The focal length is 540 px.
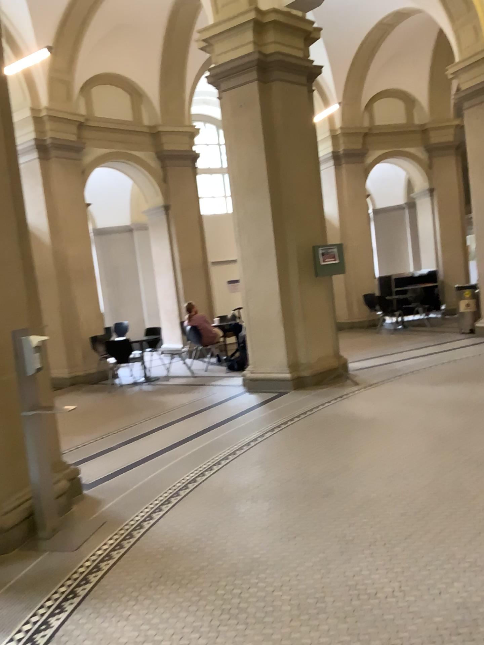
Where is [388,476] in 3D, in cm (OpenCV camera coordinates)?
(101, 109, 377)

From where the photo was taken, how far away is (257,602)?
8.15 feet

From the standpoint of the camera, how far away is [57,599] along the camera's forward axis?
2.70 metres

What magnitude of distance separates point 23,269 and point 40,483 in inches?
58.3

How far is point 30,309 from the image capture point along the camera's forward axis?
12.9 feet

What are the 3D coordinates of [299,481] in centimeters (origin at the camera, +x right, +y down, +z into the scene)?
(41, 115, 386)

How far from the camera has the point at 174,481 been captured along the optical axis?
414 cm

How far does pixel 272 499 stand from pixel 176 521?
649 millimetres

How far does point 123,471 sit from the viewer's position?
177 inches

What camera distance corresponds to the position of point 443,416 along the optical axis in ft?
16.4

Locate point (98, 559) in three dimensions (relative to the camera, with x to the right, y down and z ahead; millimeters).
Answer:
(-822, 1358, 3066)

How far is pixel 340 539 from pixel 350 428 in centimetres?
205

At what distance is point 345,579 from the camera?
2582 mm

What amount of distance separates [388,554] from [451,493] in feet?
2.73

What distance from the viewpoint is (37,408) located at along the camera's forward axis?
3682 millimetres

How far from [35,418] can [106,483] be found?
1083 mm

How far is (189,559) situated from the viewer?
116 inches
